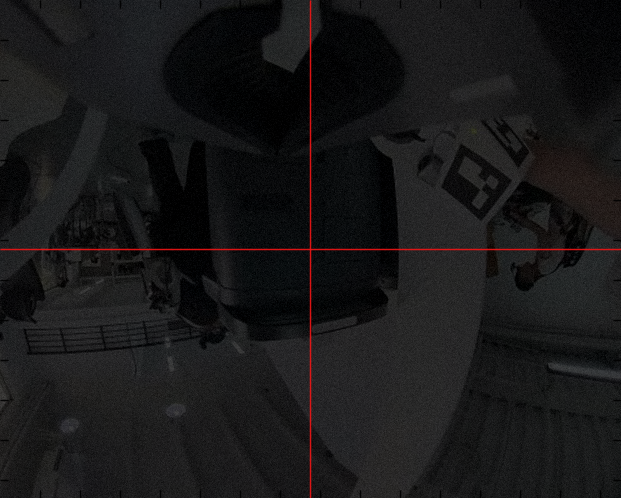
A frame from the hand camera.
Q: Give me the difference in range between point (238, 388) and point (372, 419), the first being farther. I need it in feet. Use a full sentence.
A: The distance from the camera to point (238, 388) minus the distance to point (372, 419) comes out to 10.5 feet.
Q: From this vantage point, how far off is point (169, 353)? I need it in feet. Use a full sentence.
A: Point (169, 353) sits 14.5 feet from the camera.
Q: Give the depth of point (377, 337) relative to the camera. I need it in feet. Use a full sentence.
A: The range from the camera to point (377, 337) is 5.2 feet.
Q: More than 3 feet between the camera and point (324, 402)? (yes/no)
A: yes
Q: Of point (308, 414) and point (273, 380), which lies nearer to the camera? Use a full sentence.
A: Checking point (308, 414) against point (273, 380), the one with less depth is point (308, 414).
